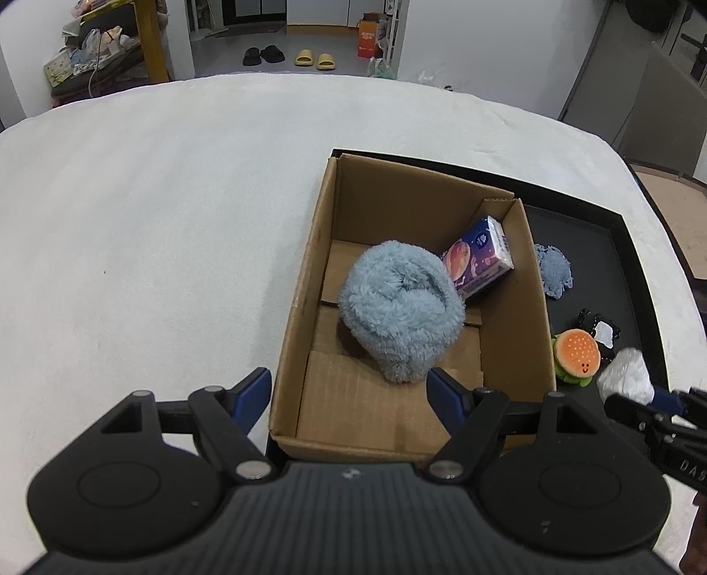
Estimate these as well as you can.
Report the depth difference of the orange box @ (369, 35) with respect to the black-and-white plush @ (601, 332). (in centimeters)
130.0 centimetres
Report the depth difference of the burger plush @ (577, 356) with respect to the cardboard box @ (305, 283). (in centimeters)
5.9 centimetres
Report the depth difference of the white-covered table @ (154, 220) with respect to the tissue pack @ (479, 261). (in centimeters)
9.4 centimetres
